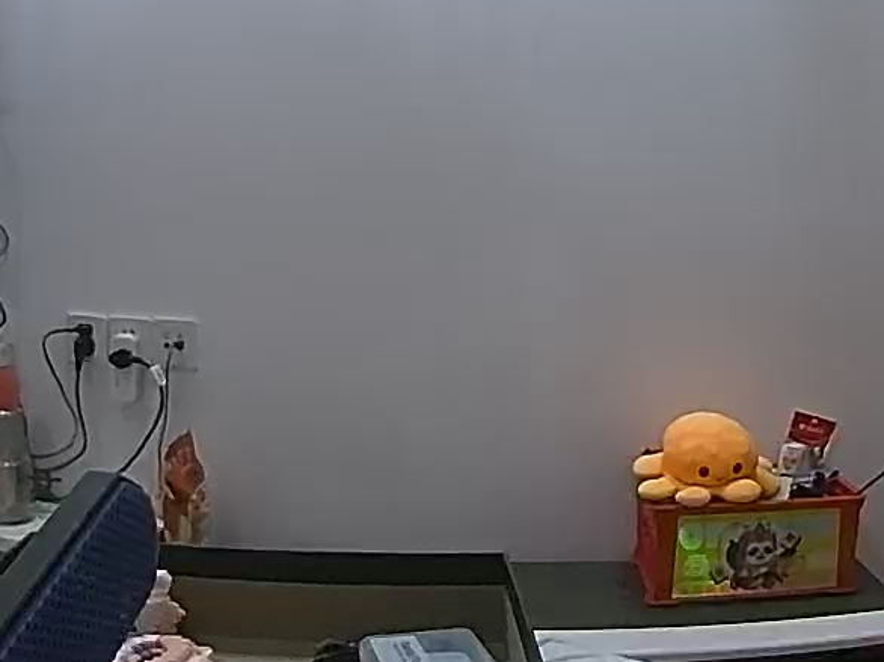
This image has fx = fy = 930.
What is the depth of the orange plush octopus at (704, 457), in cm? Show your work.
Physical span ≈ 18.6 cm
Edges: (635, 462), (757, 455)
Span in pixels = √((757 − 635)² + (462 − 455)²) = 122 px
Distance = focal length × physical span ÷ span in pixels = 930 × 18.6 ÷ 122 = 141.8 cm
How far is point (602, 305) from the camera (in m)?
1.518
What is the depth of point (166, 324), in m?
1.480
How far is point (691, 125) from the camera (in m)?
1.531
